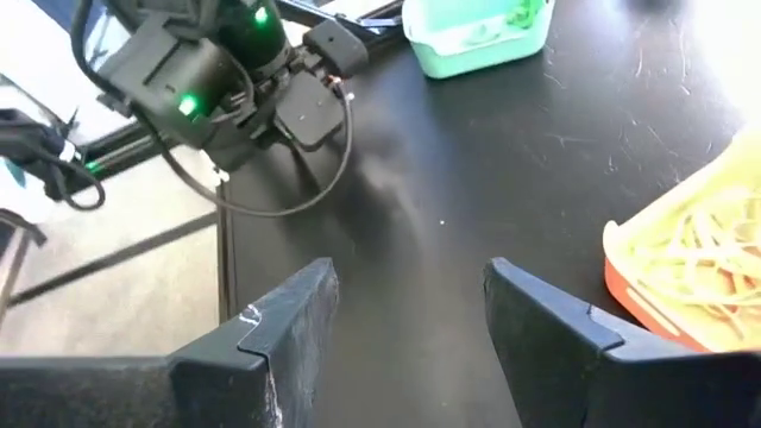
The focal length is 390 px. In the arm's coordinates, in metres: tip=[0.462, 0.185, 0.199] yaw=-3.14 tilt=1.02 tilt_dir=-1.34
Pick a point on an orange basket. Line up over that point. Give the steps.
Orange basket: pixel (678, 320)
Going straight down, the gripper lands at: (492, 400)
Offset right in the image ≈ 0.110 m
Offset up in the image ≈ 0.027 m
Image right, in the arm's axes = (cos(yaw), sin(yaw)) = (cos(-3.14), sin(-3.14)) = (-1.000, -0.002)
Image up, in the arm's axes = (-sin(yaw), cos(yaw)) = (0.002, -1.000)
Move = offset right * image right + offset up * image up = 0.110 * (-1.000, -0.002) + 0.027 * (0.002, -1.000) = (-0.110, -0.027) m
Target = tip + move = (0.462, 0.185) + (-0.110, -0.027) = (0.352, 0.158) m
Distance to move = sqrt((-0.110)^2 + (-0.027)^2) = 0.113 m
Lined up before the move (within 0.02 m)? 0.113 >= 0.02, so no
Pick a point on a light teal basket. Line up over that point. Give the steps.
Light teal basket: pixel (469, 36)
Going straight down, the gripper lands at: (492, 400)
Offset right in the image ≈ 0.039 m (measured in the arm's xy plane; from this camera angle, the point appears left of the landing spot)
Offset up in the image ≈ 0.337 m
Image right, in the arm's axes = (cos(yaw), sin(yaw)) = (cos(-3.14), sin(-3.14)) = (-1.000, -0.002)
Image up, in the arm's axes = (-sin(yaw), cos(yaw)) = (0.002, -1.000)
Move = offset right * image right + offset up * image up = 0.039 * (-1.000, -0.002) + 0.337 * (0.002, -1.000) = (-0.038, -0.337) m
Target = tip + move = (0.462, 0.185) + (-0.038, -0.337) = (0.424, -0.152) m
Distance to move = sqrt((-0.038)^2 + (-0.337)^2) = 0.339 m
Lined up before the move (within 0.02 m)? 0.339 >= 0.02, so no
